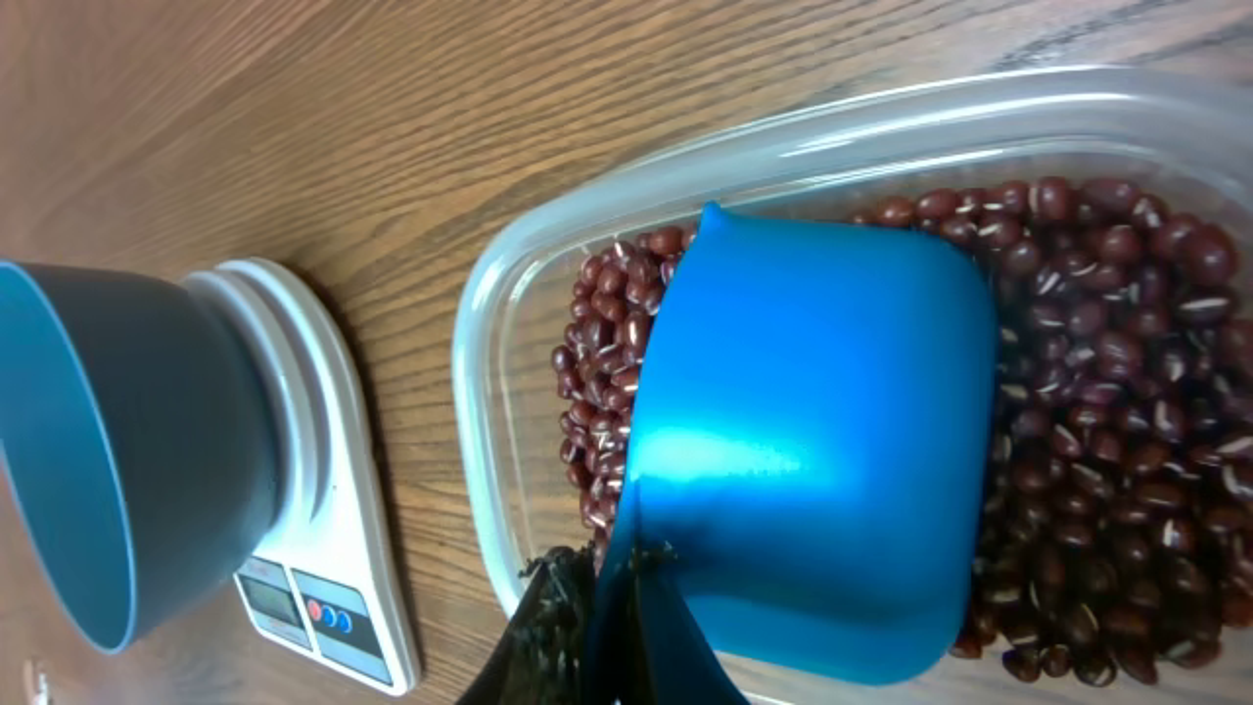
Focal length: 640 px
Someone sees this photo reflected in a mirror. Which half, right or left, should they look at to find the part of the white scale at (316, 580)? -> Right
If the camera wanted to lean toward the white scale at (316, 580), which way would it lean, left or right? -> Left
